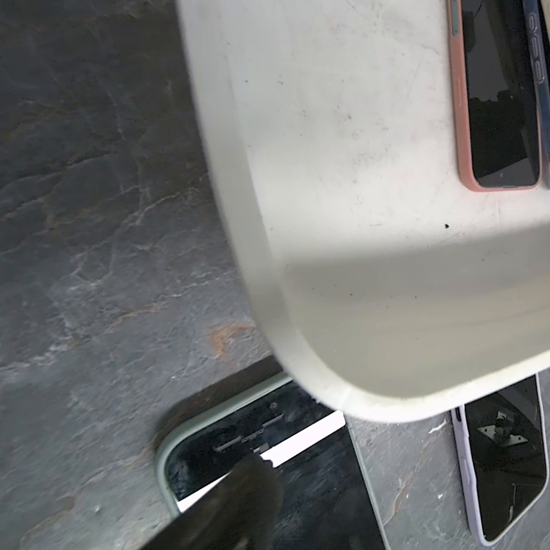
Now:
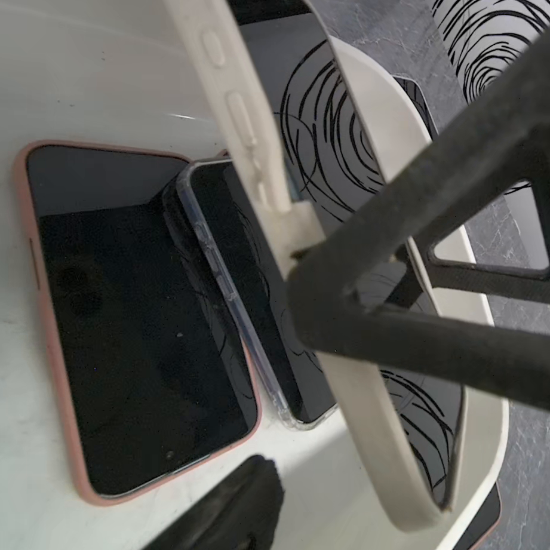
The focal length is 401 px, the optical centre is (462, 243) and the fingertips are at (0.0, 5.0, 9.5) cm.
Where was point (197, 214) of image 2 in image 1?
[533, 4]
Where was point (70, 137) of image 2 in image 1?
out of view
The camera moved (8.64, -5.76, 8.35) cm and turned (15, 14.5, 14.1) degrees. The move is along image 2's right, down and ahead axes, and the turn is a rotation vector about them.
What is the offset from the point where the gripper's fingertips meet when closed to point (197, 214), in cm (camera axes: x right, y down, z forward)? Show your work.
In image 1: (533, 4)
Lens distortion: small
With the camera's turn undone = (533, 4) rotated by (-15, -14.5, -14.1) degrees = (387, 131)
Disparity in x = 387 - 197 = 190 px
Pixels from centre = 387 - 462 = -75 px
Depth = (focal length · move right - pixels from centre · move ahead) / disparity = (401 · 8.64 - (-75) · 8.35) / 190 = (3464.64 - (-626.25)) / 190 = 4090.89 / 190 = 21.5 cm
Right of the camera = (x - centre x) · depth / focal length = (197 - 462) · 21.5 / 401 = -14.2 cm
Down from the camera = (y - centre y) · depth / focal length = (214 - 243) · 21.5 / 401 = -1.6 cm
Offset = (right, down, depth) - fingertips = (-14.2, -1.6, 21.5) - (0.0, 5.0, 9.5) = (-14.2, -6.6, 12.0) cm
Between the fingers? no
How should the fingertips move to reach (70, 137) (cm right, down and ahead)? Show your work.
In image 1: out of view, so can't triangulate
Depth by eye ≈ 19.2 cm
Right of the camera ≈ -18.9 cm
Down from the camera ≈ -4.8 cm
Offset = (right, down, depth) - fingertips = (-18.9, -4.8, 19.2) - (0.0, 5.0, 9.5) = (-18.9, -9.8, 9.7) cm
Between the fingers? no
